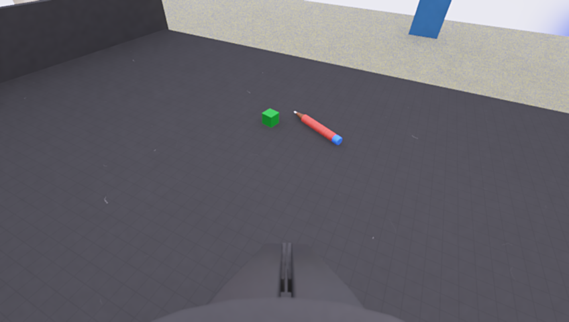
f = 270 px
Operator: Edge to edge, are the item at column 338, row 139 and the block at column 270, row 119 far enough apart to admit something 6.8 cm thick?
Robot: No
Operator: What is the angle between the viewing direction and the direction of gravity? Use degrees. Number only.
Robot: 49
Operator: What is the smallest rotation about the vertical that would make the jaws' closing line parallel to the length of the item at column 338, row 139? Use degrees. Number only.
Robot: 50
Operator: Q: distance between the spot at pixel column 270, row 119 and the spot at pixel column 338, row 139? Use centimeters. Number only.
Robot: 12.9
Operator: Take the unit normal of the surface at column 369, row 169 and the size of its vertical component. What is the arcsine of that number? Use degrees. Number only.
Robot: 90
